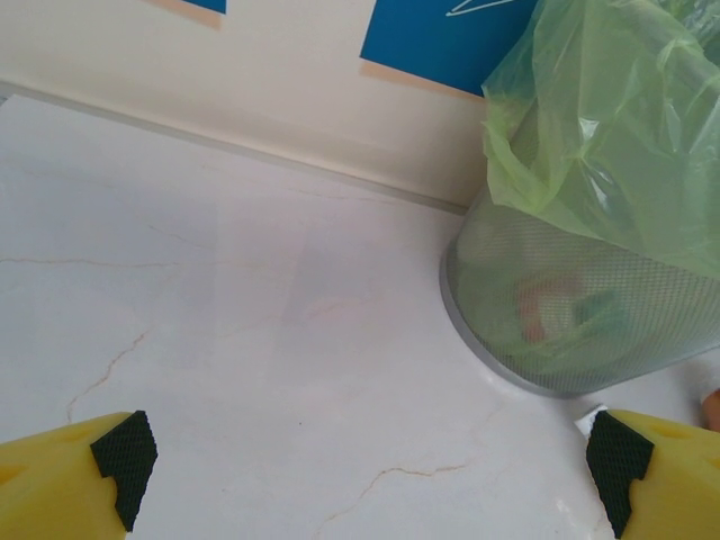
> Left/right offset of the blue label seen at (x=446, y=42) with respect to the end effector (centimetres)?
7.2 centimetres right
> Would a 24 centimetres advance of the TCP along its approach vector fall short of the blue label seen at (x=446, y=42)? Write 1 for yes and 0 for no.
1
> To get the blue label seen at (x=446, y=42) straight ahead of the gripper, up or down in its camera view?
Up
